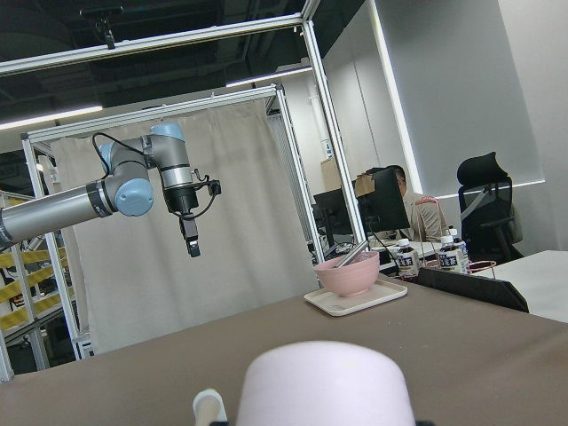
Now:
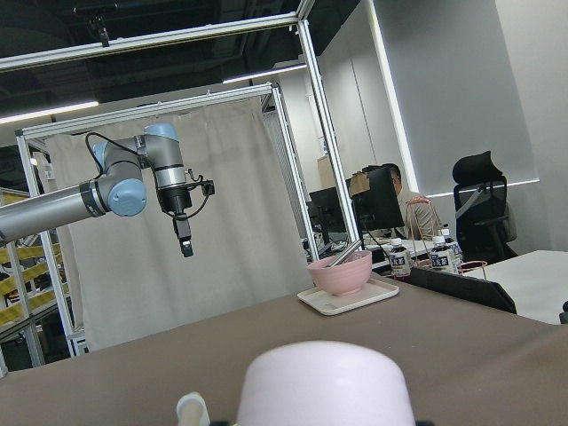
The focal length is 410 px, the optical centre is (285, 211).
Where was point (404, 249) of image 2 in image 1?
[411, 250]
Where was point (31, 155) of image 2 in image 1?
[36, 159]
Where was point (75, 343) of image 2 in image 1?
[81, 347]
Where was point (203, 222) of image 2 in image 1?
[207, 224]
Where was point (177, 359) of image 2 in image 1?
[185, 361]
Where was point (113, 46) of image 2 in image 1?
[118, 48]
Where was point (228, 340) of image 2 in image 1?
[235, 341]
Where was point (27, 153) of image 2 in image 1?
[32, 157]
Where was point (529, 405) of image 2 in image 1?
[547, 404]
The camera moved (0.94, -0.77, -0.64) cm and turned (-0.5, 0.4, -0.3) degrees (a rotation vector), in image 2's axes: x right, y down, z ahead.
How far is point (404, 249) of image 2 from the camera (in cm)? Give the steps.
Same point in image 1: (411, 250)
Lens distortion: small
With the camera's turn undone = (411, 250) rotated by (0.5, -0.4, 0.3) degrees = (408, 247)
Parallax in x = 408 − 404 = 4 px, too small to triangulate
Depth by eye ≈ 124.5 cm
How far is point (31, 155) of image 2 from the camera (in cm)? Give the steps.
Same point in image 1: (36, 159)
Lens distortion: small
With the camera's turn undone = (36, 159) rotated by (0.5, -0.4, 0.3) degrees = (32, 154)
Parallax in x = 32 − 31 = 1 px, too small to triangulate
Depth by eye ≈ 189.6 cm
